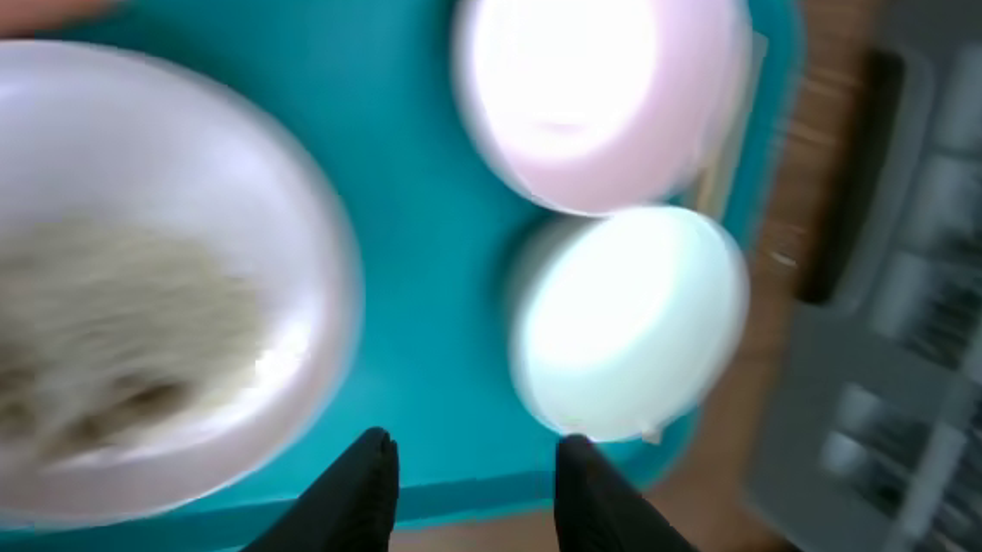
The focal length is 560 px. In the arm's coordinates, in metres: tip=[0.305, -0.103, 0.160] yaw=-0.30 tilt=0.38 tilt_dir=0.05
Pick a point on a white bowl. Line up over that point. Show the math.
White bowl: at (75, 128)
Spot straight below the gripper: (341, 219)
Offset right in the picture ≈ -0.089 m
Offset up in the picture ≈ 0.041 m
Picture right, in the arm's axes = (cos(yaw), sin(yaw)) = (cos(-0.30), sin(-0.30)) = (0.955, -0.296)
Picture up, in the arm's axes = (-sin(yaw), cos(yaw)) = (0.296, 0.955)
Move = offset right × picture right + offset up × picture up = -0.089 × (0.955, -0.296) + 0.041 × (0.296, 0.955) = (-0.073, 0.065) m
New position = tip + move = (0.305, -0.103) + (-0.073, 0.065) = (0.232, -0.038) m
Distance to move = √((-0.073)² + 0.065²) = 0.098 m
Lined up to begin with (within 0.02 m)? 0.098 ≥ 0.02, so no
